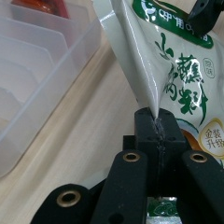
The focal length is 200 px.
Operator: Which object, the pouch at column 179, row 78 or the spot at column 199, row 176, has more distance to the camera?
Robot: the pouch at column 179, row 78
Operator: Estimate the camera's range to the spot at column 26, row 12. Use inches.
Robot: approximately 9.3 in
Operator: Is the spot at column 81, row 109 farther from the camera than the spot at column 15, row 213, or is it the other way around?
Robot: the spot at column 81, row 109
